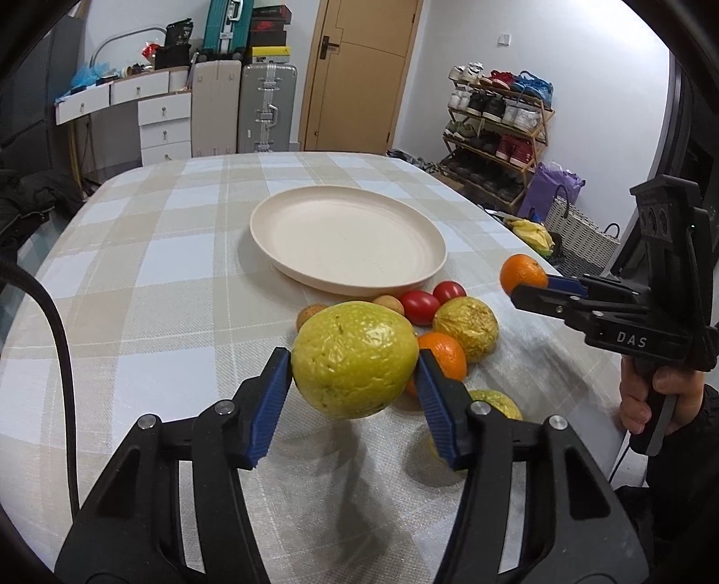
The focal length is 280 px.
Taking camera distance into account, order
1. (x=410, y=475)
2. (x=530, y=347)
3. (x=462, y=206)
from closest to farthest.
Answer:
1. (x=410, y=475)
2. (x=530, y=347)
3. (x=462, y=206)

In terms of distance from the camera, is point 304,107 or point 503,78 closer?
point 503,78

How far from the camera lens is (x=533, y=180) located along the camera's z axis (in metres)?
1.39

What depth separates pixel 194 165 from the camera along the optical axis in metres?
0.51

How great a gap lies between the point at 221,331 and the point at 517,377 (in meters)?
0.26

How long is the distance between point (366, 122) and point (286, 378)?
3.61 metres

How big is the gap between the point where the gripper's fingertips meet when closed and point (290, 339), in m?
0.10

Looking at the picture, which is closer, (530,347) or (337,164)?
(530,347)

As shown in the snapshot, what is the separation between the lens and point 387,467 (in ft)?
0.48

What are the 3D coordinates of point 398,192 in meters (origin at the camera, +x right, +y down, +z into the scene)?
(0.087, -0.174, 0.511)

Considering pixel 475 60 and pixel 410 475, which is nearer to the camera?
pixel 410 475

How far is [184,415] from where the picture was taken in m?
0.14

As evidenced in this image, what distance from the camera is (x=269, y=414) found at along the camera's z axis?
0.268 ft

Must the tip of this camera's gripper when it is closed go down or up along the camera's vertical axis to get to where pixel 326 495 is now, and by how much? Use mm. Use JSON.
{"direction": "down", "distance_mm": 89}

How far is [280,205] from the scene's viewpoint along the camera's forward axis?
0.35m

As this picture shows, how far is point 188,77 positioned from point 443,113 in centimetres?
257.7

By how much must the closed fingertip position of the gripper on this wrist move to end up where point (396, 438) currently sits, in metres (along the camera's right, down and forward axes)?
(0.029, 0.069, 0.032)

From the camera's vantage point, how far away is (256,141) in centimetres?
231.3

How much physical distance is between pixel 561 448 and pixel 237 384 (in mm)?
188

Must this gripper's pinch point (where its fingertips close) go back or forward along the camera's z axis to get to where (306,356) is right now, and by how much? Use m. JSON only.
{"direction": "back", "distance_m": 0.027}

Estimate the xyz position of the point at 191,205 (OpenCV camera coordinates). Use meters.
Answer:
(-0.247, -0.118, 0.360)

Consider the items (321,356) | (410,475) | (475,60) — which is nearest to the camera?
(321,356)

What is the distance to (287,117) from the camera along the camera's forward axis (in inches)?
90.30

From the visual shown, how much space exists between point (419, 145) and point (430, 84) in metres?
0.80

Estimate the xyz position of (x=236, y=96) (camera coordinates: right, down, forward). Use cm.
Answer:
(-105.6, -168.4, 192.9)

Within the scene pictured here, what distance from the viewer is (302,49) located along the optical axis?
2191mm

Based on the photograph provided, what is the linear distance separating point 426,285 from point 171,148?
2682 mm
